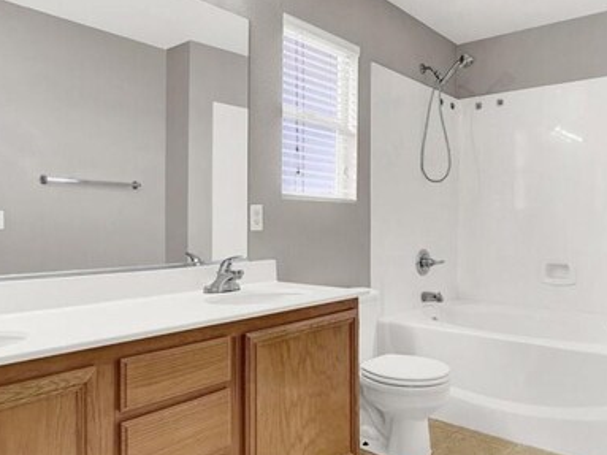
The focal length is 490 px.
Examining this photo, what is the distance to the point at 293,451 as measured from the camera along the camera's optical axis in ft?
5.67

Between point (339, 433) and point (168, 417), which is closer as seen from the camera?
point (168, 417)

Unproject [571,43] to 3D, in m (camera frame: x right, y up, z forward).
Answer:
(1.83, 1.25, 3.16)

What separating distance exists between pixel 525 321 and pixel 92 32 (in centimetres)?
298

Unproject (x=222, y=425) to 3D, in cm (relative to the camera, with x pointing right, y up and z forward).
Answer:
(-23, -59, 151)

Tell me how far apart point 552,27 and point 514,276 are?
5.79 feet

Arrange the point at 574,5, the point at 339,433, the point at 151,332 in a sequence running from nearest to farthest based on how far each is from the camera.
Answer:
1. the point at 151,332
2. the point at 339,433
3. the point at 574,5

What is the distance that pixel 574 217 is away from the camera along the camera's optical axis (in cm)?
313

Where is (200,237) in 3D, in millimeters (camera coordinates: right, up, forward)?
(-415, -40, 2105)

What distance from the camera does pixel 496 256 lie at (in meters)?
3.50

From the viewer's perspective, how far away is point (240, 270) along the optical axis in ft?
7.13

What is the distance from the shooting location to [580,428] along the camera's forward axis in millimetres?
2161

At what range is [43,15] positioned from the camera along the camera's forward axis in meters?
1.72

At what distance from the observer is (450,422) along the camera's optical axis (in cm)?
263

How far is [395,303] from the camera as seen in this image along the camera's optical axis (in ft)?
10.2

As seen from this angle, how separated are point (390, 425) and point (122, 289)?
136 cm

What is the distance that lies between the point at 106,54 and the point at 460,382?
226cm

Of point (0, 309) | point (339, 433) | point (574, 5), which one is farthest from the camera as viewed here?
point (574, 5)

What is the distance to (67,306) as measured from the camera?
1715 mm

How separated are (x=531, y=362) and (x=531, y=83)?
6.65ft

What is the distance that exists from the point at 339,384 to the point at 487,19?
2677 mm

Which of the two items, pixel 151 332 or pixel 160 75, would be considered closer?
pixel 151 332
